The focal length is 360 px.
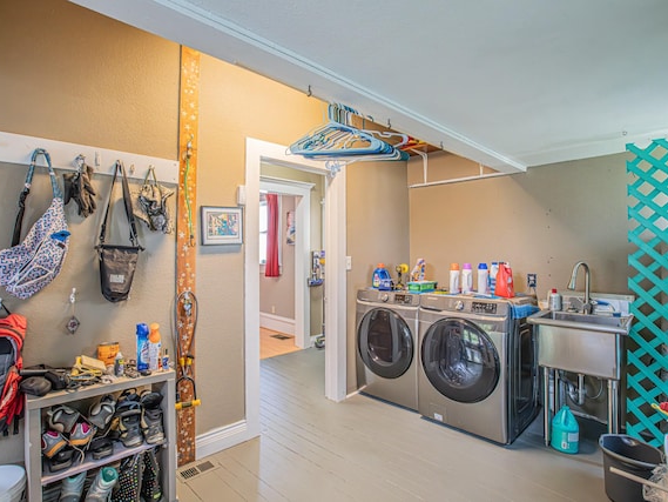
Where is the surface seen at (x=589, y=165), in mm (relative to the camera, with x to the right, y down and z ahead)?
(1988, -667, 2857)

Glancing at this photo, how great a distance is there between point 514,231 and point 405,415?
185cm

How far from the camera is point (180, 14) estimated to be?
3.61 feet

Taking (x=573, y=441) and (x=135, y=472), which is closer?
(x=135, y=472)

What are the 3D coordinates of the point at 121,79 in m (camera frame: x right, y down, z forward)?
(-1.20, -0.97, 2.00)

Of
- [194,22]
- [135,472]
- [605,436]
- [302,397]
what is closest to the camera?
[194,22]

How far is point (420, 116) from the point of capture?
2082 mm

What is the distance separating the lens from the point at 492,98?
185 centimetres

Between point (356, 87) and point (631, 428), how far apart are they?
2.78 meters

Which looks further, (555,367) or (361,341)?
(361,341)

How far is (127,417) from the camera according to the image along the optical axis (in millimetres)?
1791

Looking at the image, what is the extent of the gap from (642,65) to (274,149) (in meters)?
2.10

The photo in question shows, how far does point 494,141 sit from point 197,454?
9.49 feet

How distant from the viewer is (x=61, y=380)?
159 centimetres

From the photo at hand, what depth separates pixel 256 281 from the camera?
262 cm

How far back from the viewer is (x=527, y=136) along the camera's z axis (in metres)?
2.46

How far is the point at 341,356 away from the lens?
10.7 feet

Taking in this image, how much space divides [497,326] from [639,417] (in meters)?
1.04

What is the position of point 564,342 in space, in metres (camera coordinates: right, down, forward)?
(1.47, 0.59, 2.35)

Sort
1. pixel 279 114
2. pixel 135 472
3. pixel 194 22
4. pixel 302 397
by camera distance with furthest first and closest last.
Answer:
pixel 302 397
pixel 279 114
pixel 135 472
pixel 194 22

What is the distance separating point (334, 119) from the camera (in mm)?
2071

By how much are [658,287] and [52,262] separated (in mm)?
3420
